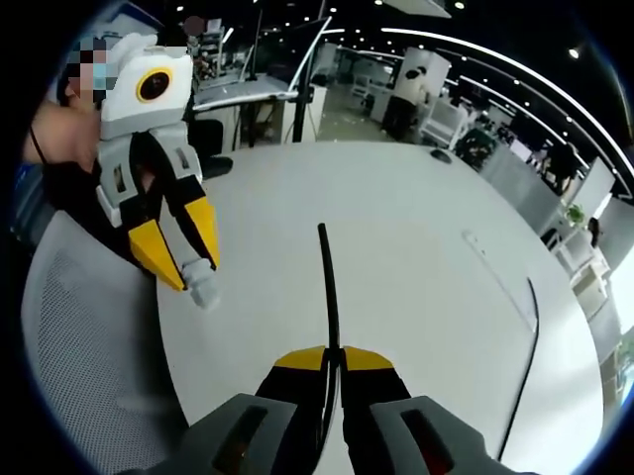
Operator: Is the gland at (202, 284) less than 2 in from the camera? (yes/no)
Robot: no
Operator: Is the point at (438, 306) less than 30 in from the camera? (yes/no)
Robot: yes
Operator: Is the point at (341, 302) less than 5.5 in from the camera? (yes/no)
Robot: no
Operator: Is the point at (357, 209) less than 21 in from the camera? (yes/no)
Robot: yes
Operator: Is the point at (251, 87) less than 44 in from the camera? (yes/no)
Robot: yes
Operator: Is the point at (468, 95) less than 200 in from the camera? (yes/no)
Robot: yes
